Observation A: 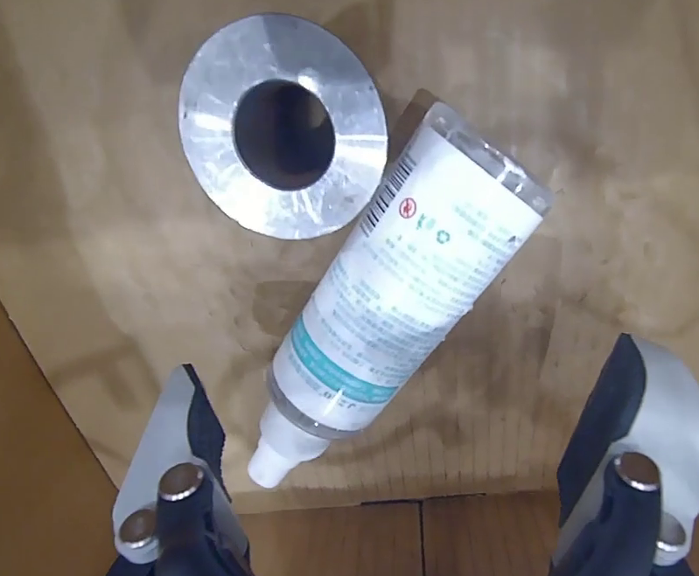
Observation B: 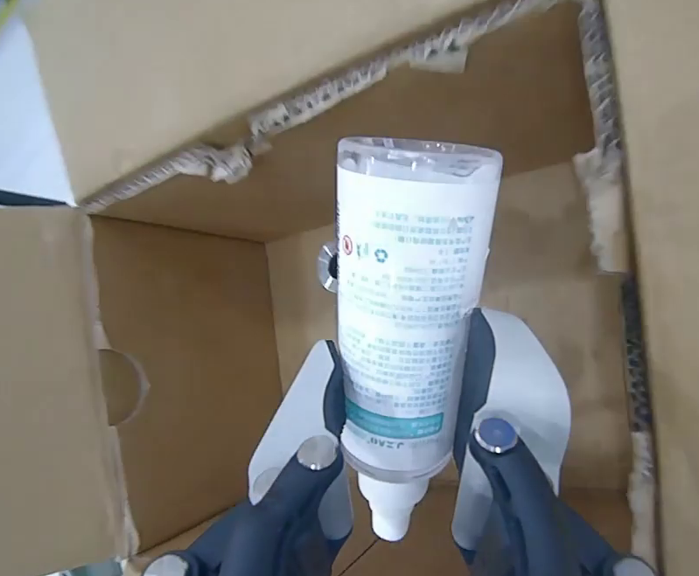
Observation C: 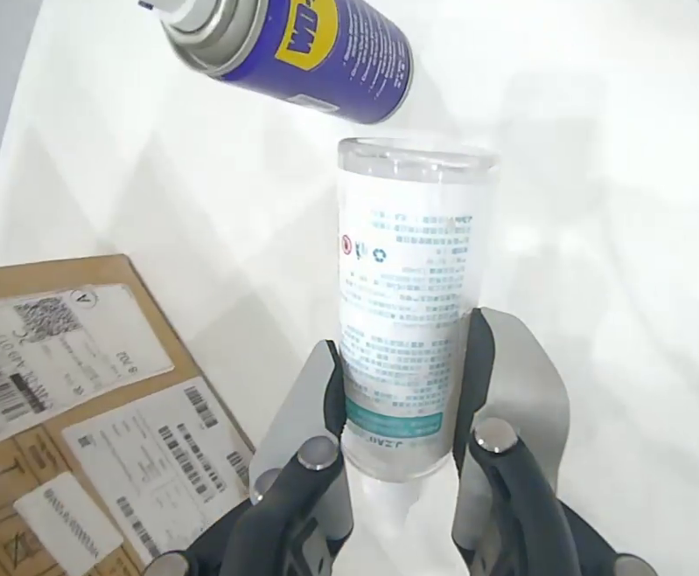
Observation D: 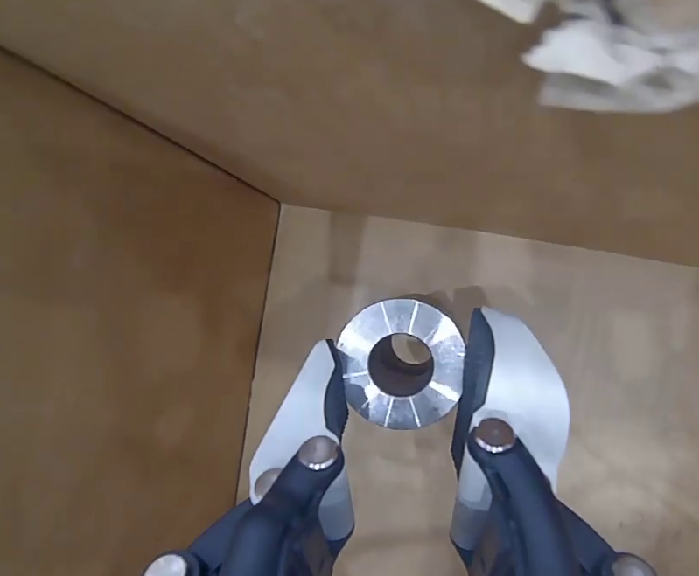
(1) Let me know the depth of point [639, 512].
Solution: 0.158 m
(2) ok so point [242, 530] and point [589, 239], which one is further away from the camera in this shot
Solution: Point [589, 239]
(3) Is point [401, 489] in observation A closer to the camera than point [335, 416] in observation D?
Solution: No
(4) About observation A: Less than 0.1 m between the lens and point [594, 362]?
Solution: No
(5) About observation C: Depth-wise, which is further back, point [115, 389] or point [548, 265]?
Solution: Point [115, 389]
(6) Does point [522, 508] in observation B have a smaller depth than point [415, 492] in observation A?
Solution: Yes
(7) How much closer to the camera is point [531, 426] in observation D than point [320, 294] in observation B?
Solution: 0.290 m
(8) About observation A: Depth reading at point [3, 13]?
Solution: 0.130 m
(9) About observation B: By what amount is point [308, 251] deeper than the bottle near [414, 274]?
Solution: 0.288 m
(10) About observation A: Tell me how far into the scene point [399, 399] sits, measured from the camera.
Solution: 0.167 m
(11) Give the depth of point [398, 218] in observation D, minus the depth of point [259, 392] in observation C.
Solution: -0.099 m
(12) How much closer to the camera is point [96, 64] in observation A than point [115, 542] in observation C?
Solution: 0.097 m
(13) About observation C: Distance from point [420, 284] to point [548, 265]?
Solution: 0.110 m
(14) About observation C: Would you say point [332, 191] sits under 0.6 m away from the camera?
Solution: Yes
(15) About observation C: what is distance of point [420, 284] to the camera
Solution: 0.094 m
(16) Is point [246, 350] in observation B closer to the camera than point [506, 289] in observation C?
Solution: No
